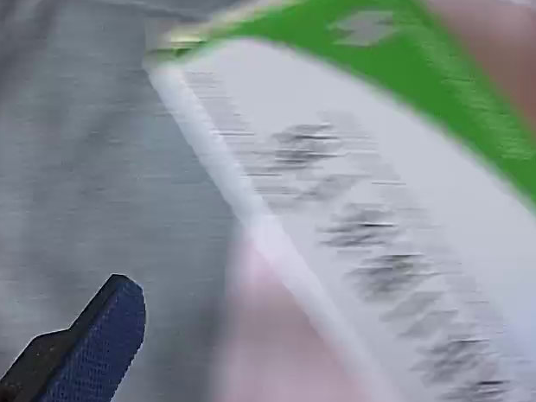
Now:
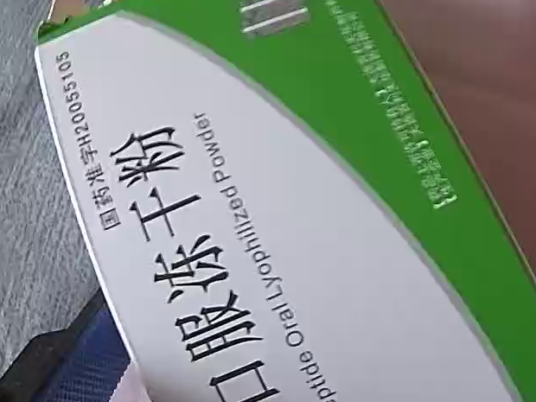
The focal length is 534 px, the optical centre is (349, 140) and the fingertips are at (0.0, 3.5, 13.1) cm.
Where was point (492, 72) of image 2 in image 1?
[508, 92]
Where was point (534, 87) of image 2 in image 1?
out of view
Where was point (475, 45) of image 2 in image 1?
[492, 70]
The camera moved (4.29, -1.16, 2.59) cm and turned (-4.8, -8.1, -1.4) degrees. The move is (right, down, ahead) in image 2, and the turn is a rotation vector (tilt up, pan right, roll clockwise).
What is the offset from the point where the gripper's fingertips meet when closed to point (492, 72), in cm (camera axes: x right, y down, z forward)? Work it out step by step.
Match in image 1: (508, 92)
Lens distortion: small
Without the rotation = (508, 92) rotated by (4.8, 8.1, 1.4) degrees = (599, 48)
Shift in x = 599 - 492 = 107 px
Pixels from centre = 599 - 349 = 250 px
Depth = (focal length × move right - pixels from centre × move ahead) / shift = (534 × 4.29 - 250 × 2.59) / 107 = (2290.86 - 647.5) / 107 = 1643.36 / 107 = 15.4 cm
Right of the camera = (x - centre x) × depth / focal length = (492 - 349) × 15.4 / 534 = 4.1 cm
Down from the camera = (y - centre y) × depth / focal length = (72 - 140) × 15.4 / 534 = -2.0 cm
Offset = (right, down, depth) - fingertips = (4.1, -2.0, 15.4) - (0.0, 3.5, 13.1) = (4.1, -5.5, 2.3) cm
Is that point where the fingertips would close? no
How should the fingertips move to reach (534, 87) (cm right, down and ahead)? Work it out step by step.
Match in image 1: out of view, so can't triangulate
Depth by eye ≈ 15.1 cm
Right of the camera ≈ 5.5 cm
Down from the camera ≈ -1.5 cm
Offset = (right, down, depth) - fingertips = (5.5, -1.5, 15.1) - (0.0, 3.5, 13.1) = (5.5, -5.0, 2.0) cm
Is that point where the fingertips would close? no
